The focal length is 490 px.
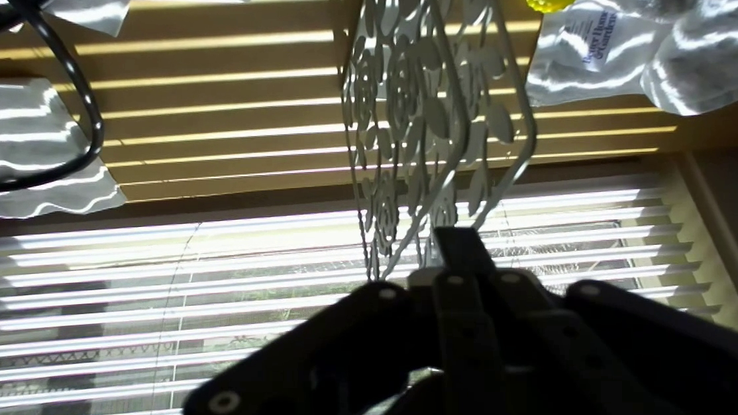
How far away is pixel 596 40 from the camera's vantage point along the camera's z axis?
0.32m

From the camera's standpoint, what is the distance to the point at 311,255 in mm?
476

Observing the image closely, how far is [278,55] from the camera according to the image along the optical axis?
0.32 meters

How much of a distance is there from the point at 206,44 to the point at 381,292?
0.808 ft

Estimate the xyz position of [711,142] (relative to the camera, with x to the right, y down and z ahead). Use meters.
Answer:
(0.326, -0.062, 0.461)

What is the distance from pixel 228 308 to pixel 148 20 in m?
0.26

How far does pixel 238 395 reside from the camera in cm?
8.8

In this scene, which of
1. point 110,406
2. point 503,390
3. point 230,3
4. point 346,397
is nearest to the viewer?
point 503,390

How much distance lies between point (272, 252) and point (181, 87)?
193 mm

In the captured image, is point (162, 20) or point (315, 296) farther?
point (315, 296)

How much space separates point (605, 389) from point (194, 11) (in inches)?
11.26

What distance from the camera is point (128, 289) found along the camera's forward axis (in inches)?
17.94

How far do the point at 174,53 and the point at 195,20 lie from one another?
0.105 ft

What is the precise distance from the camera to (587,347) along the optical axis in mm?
93

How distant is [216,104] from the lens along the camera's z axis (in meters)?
0.35

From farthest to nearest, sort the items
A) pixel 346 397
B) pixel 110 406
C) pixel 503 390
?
pixel 110 406, pixel 346 397, pixel 503 390

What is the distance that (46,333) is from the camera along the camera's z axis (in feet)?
1.44

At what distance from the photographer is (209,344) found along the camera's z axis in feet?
1.45

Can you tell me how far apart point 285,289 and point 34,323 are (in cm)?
22.4

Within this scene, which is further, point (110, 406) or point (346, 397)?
point (110, 406)

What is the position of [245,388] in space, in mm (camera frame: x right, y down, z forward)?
(-23, 33, 89)

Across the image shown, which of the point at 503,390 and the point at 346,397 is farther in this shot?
the point at 346,397

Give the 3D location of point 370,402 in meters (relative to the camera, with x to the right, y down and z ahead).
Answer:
(0.000, 0.047, 0.117)
